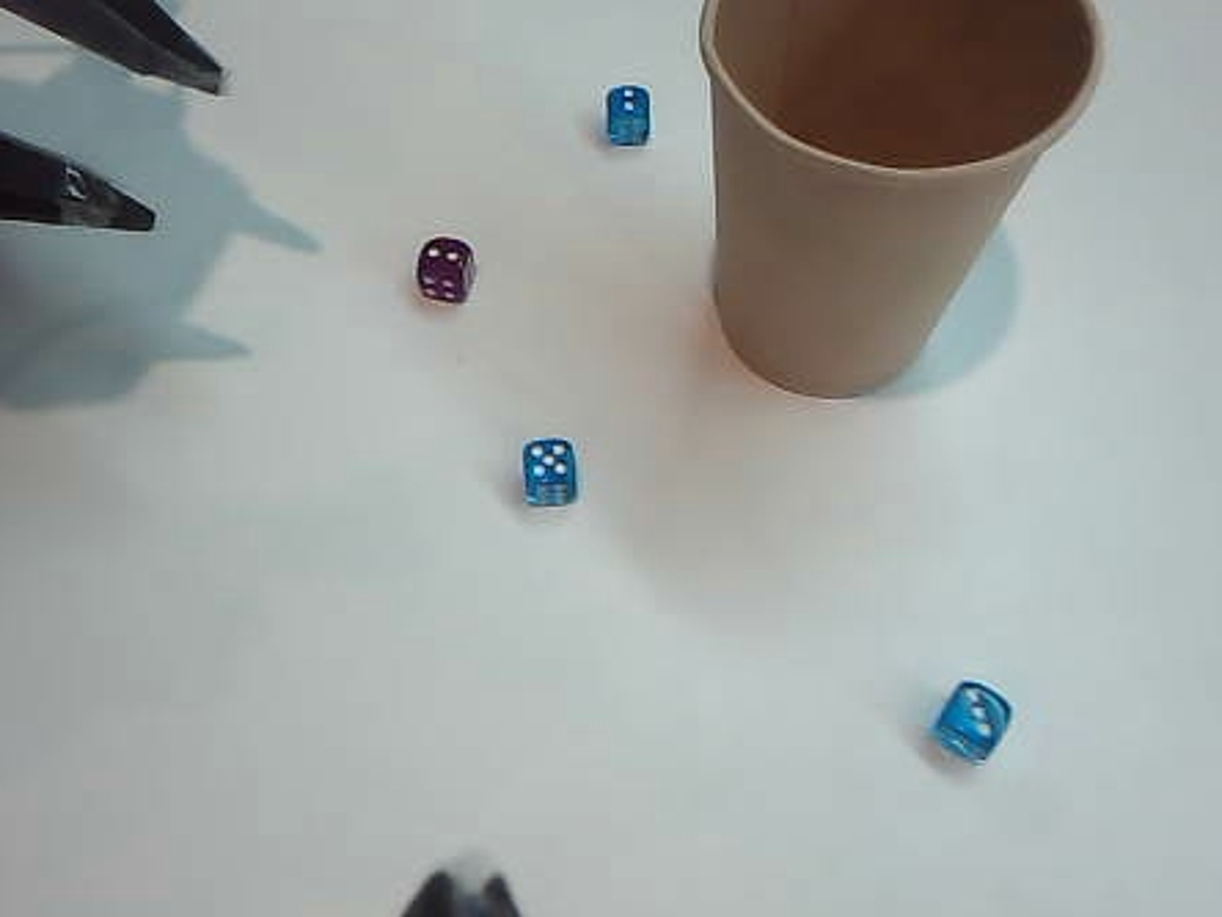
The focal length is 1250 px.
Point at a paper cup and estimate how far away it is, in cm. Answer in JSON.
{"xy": [901, 48], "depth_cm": 28.0}
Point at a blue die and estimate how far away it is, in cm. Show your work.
Position in the image: (972, 717)
Endpoints: (953, 753), (991, 689)
Size in the image = sqrt((991 - 953)**2 + (753 - 689)**2) = 74 px
Real size ~ 1.5 cm
Distance = focal length * real size / size in the image = 1250 * 1.5 / 74 = 25.3 cm
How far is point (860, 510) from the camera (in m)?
0.29
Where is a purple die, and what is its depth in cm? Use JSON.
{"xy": [447, 262], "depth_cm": 31.0}
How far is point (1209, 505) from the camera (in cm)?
28.6
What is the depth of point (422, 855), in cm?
24.9
